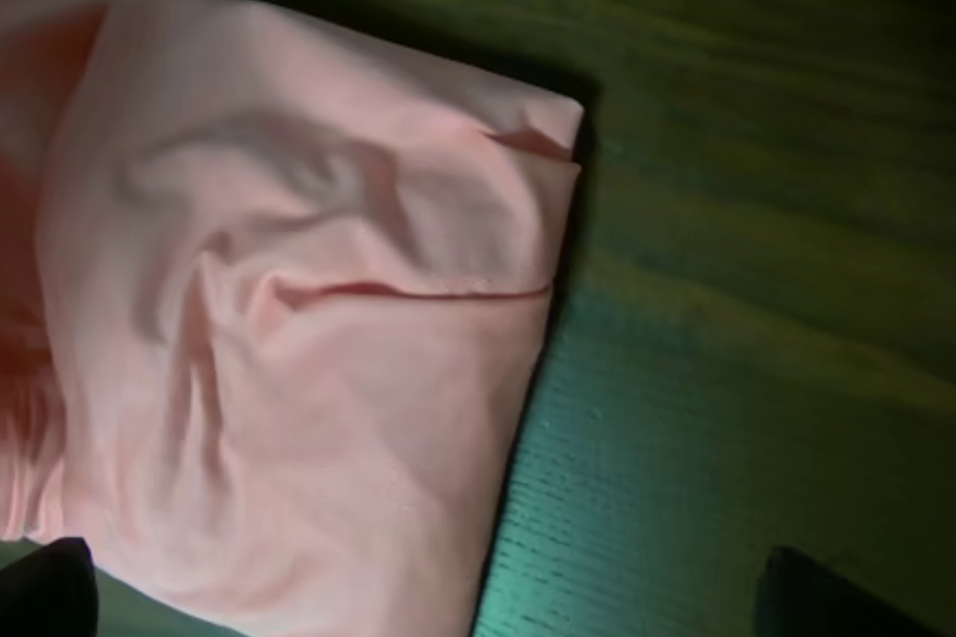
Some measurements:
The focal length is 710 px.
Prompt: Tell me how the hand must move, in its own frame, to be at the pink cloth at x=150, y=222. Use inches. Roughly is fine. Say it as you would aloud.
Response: left by three inches; up by one inch; forward by six inches

